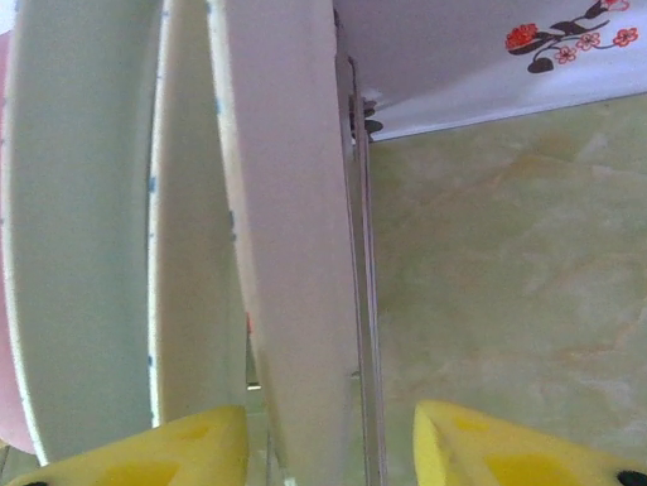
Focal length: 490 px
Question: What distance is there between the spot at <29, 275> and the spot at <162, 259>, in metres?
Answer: They're about 0.031 metres apart.

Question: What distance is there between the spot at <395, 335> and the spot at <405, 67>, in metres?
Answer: They're about 0.165 metres apart.

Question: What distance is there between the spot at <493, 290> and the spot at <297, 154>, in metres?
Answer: They're about 0.221 metres apart.

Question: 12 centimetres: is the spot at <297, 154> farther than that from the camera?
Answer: no

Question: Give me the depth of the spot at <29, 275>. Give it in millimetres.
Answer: That's 91 millimetres.

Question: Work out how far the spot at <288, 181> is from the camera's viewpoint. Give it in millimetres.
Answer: Its depth is about 76 millimetres.

